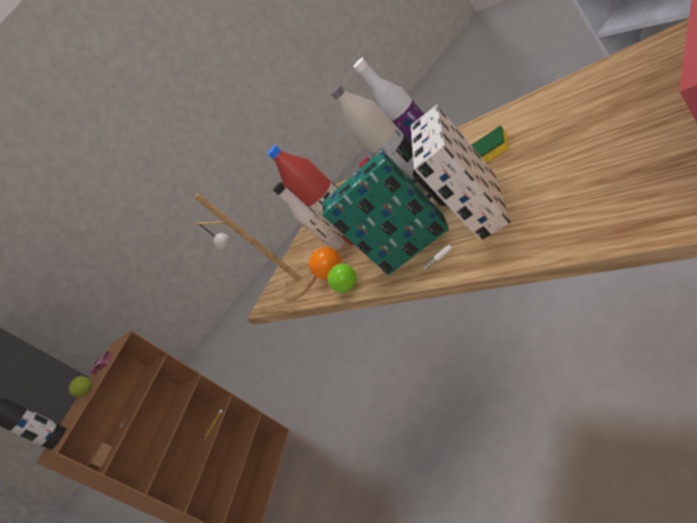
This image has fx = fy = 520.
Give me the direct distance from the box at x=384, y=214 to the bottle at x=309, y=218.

Estimated: 352 mm.

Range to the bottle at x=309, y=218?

1332 mm.

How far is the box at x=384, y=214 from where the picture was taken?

It's 1024 mm away.

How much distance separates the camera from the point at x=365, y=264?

Its depth is about 1218 mm.

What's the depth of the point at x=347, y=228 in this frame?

I'd estimate 1041 mm.

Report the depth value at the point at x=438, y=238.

It's roughly 1058 mm from the lens.

